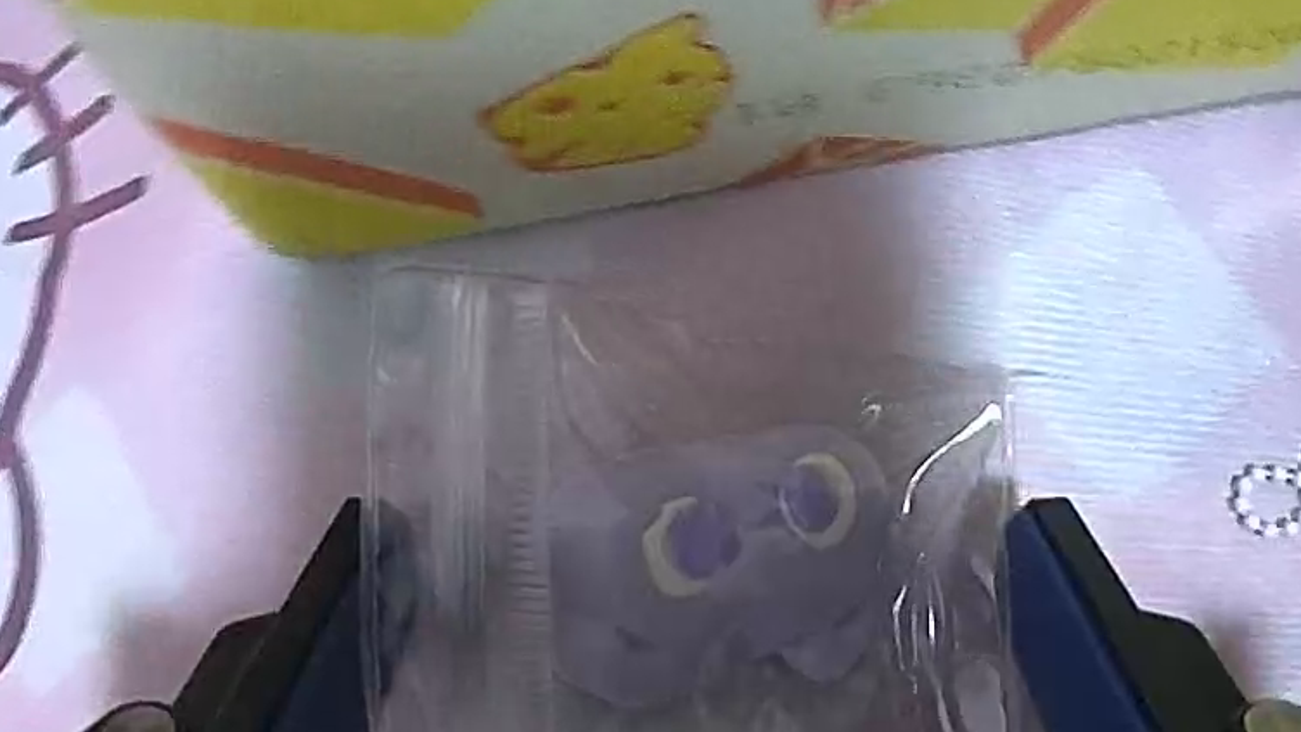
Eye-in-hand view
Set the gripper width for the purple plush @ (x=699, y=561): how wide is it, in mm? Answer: 23 mm
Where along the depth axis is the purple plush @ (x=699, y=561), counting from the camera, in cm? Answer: 10.5 cm
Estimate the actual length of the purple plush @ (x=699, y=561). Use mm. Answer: 34 mm
